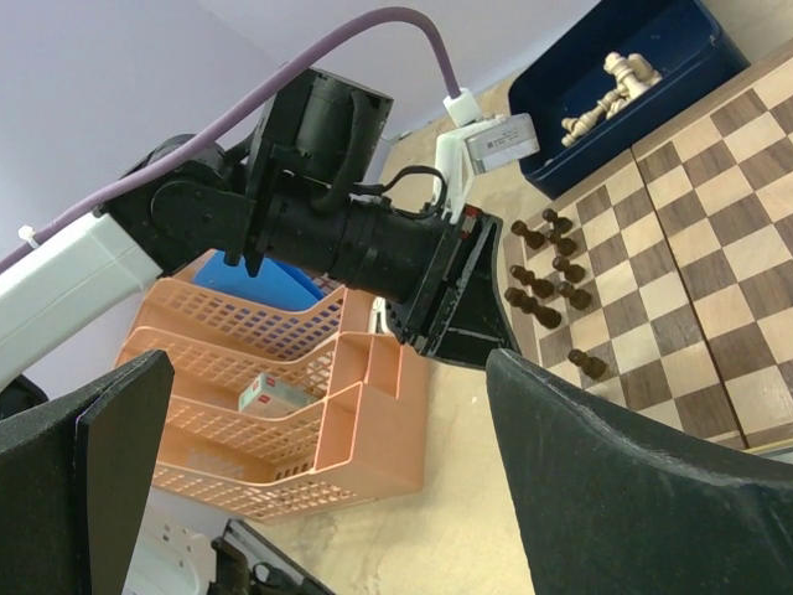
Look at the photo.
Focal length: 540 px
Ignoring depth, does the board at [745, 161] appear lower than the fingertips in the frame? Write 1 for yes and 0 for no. 0
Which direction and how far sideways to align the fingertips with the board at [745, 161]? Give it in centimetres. right by 28.6
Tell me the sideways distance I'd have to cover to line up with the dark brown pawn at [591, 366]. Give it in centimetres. right by 18.8
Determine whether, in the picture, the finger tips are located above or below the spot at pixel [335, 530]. above
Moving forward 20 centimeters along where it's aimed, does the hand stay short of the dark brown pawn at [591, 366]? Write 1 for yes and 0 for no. 0
